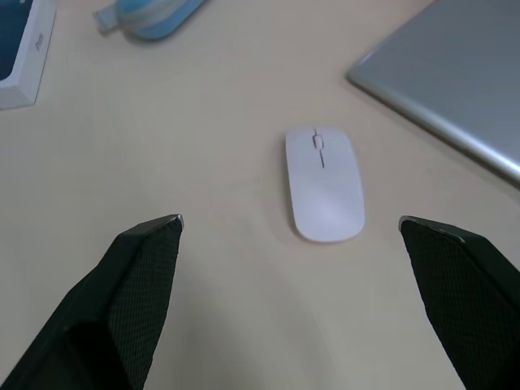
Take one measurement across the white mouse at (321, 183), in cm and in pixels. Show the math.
Actual size ≈ 5.5 cm
Edge pixels: (290, 188), (360, 179)
Apparent size = sqrt((360 - 290)^2 + (188 - 179)^2) = 71 px
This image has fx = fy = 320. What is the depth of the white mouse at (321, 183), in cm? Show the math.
Distance from the camera = focal length * actual size / apparent size = 320 * 5.5 / 71 = 24.8 cm
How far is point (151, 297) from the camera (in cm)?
7.4
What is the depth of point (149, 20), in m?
0.36
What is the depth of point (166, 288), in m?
0.09
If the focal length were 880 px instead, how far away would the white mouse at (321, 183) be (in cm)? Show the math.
Distance from the camera = focal length * actual size / apparent size = 880 * 5.5 / 71 = 68.2 cm
